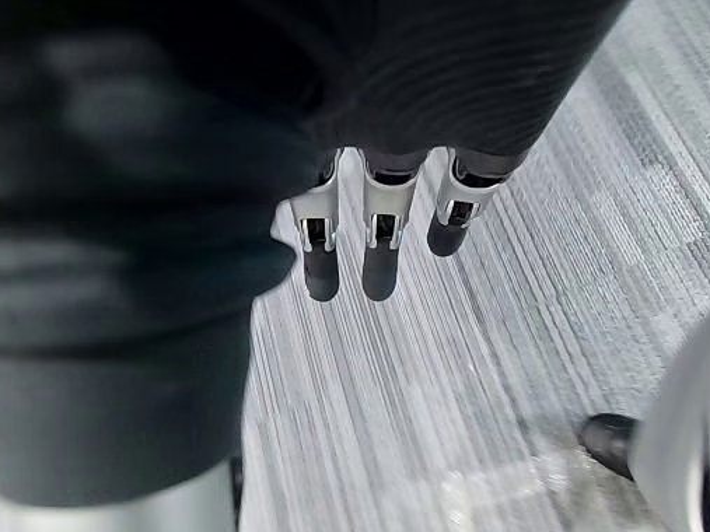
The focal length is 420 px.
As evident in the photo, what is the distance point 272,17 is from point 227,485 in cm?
6.1

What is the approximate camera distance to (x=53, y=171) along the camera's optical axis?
4.4cm

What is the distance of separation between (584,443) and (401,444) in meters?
0.23

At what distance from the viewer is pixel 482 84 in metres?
0.07

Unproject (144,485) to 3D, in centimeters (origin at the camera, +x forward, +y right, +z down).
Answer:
(4.8, -2.5, 2.6)

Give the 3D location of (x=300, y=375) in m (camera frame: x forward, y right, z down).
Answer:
(0.691, -0.091, 0.185)

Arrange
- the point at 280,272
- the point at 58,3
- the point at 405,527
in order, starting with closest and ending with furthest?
1. the point at 58,3
2. the point at 280,272
3. the point at 405,527

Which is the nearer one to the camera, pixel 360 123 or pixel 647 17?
pixel 360 123

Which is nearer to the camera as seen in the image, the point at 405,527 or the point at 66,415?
the point at 66,415

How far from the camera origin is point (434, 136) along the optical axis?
83 millimetres

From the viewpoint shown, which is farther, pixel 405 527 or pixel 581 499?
pixel 405 527

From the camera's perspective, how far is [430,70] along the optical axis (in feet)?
0.22

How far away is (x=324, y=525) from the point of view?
600 mm

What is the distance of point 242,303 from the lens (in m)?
0.06

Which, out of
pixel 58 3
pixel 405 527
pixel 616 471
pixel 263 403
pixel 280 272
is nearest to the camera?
pixel 58 3

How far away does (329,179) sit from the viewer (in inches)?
4.52

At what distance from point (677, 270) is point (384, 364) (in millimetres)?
381

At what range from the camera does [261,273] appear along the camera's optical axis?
0.06m

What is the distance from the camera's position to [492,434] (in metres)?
0.52

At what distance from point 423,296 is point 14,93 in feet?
1.96

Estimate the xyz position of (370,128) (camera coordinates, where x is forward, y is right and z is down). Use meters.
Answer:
(0.077, 0.003, -0.024)

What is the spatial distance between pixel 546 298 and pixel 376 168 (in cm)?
49.5
